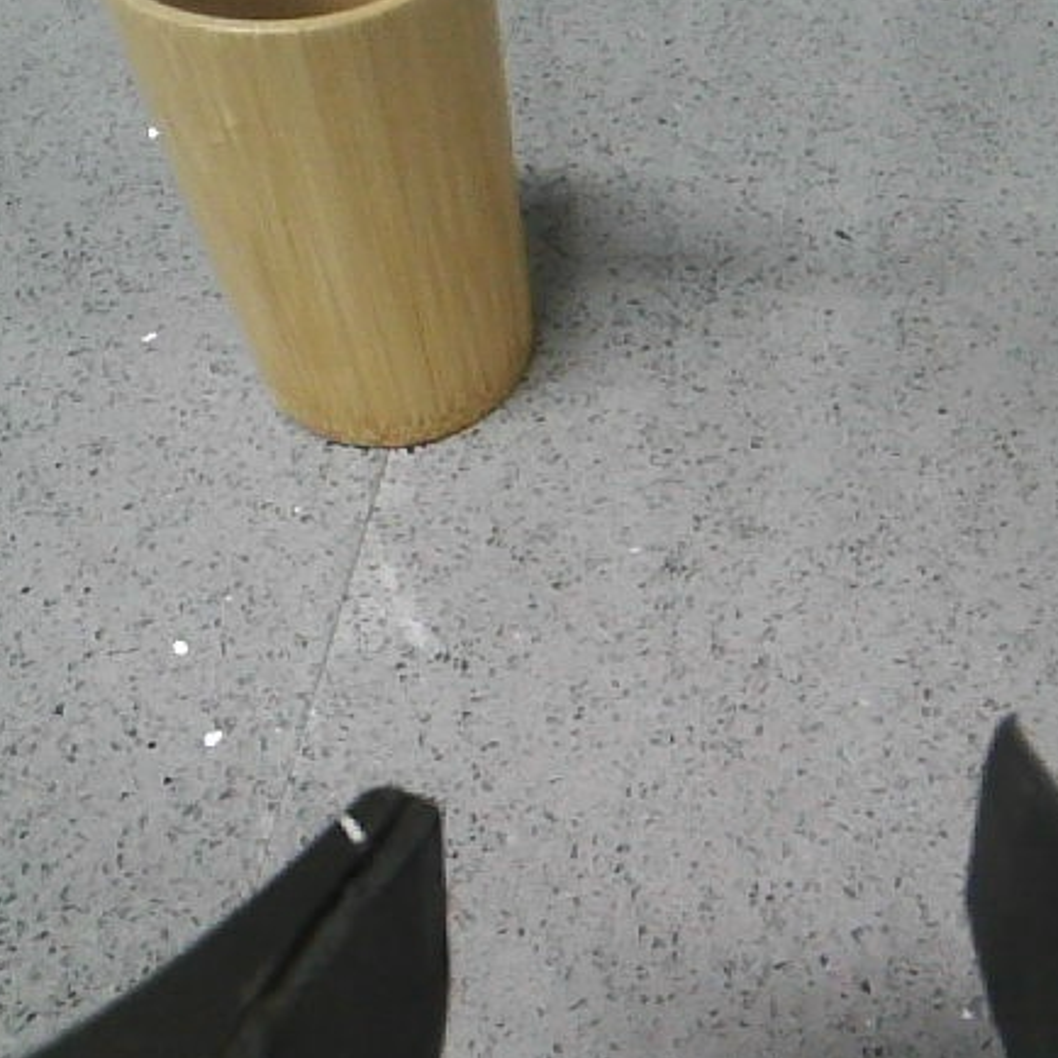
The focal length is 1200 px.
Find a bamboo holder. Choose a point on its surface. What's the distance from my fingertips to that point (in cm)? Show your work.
Where the fingertips would meet: at (708, 866), depth ≈ 11.7 cm
Bamboo holder: at (330, 113), depth ≈ 24.5 cm
Forward = object depth - fingertip depth = 24.5 - 11.7 = 12.8 cm
Right of the fingertips ≈ -7.3 cm
Down from the fingertips ≈ -11.8 cm
Total distance = √(forward² + right² + down²) = √(12.8² + (-7.3)² + (-11.8)²) = 18.9 cm
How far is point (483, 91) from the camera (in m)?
0.270
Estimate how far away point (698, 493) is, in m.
0.329
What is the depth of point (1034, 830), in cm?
9.8
